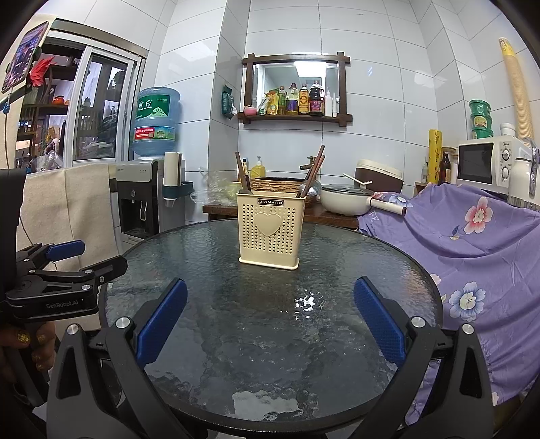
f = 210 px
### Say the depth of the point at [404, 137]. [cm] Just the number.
113.5

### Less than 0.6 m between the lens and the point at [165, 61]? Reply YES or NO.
NO.

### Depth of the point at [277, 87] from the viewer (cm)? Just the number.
128.3

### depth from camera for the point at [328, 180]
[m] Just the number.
1.342

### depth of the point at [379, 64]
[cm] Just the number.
103.7

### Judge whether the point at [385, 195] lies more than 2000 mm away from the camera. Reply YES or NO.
NO.

